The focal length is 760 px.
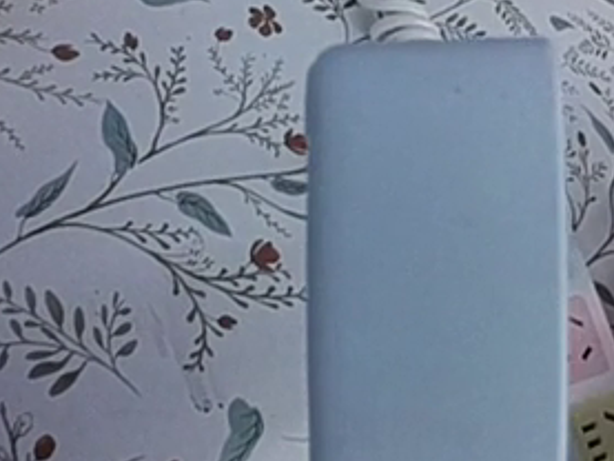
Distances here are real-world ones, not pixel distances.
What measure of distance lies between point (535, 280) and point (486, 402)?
0.044 ft

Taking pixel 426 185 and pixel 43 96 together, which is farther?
pixel 43 96

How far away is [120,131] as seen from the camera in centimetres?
26.4

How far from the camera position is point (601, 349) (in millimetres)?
286

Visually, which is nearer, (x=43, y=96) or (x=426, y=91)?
(x=426, y=91)

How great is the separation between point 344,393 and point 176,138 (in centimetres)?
21.0

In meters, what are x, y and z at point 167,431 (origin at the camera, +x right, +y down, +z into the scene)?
(-0.044, 0.062, 0.228)

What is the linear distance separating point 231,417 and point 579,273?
0.516 feet

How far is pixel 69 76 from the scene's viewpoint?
262mm

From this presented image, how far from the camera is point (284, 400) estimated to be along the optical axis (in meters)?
0.251

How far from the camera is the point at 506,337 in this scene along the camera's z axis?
0.240 feet

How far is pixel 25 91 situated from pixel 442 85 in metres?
0.212

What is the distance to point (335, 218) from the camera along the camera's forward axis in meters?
0.077

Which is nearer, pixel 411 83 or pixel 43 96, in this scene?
pixel 411 83

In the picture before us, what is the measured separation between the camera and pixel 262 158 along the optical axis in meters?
0.288

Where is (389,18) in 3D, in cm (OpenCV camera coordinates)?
(3.5, -9.4, 32.4)

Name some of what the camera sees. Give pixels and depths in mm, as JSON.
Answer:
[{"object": "grey-blue strip", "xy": [435, 311], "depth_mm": 75}]

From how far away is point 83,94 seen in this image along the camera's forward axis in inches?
10.32
